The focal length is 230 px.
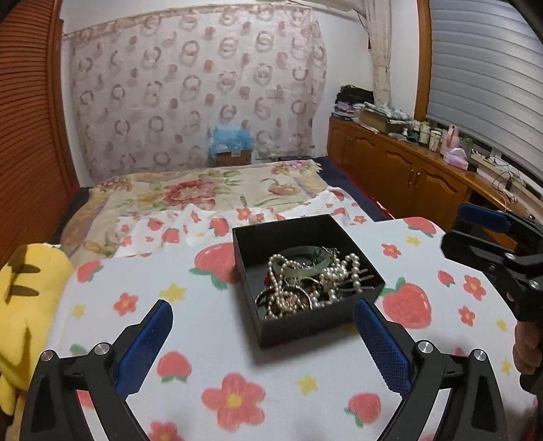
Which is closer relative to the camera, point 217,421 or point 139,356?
point 139,356

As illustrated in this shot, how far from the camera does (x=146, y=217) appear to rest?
824 millimetres

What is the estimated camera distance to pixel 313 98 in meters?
1.902

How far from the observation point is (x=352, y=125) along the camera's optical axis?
1.794 m

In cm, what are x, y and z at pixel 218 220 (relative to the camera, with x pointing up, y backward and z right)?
(0.2, -81.2, -19.2)

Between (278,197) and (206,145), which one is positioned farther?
(206,145)

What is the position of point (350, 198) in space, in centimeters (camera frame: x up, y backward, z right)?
(10.8, -101.5, 37.1)

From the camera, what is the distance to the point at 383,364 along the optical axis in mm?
71

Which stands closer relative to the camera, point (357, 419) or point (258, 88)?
point (357, 419)

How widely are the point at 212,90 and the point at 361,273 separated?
6.373ft

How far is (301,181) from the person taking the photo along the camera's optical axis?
3.986 ft

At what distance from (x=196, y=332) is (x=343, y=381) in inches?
6.14

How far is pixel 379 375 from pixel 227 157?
1.799 metres

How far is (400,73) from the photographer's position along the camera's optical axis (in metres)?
1.494

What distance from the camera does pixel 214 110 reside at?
1.765 m

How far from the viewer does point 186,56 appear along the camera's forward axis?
1417 mm

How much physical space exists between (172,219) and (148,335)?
0.804m
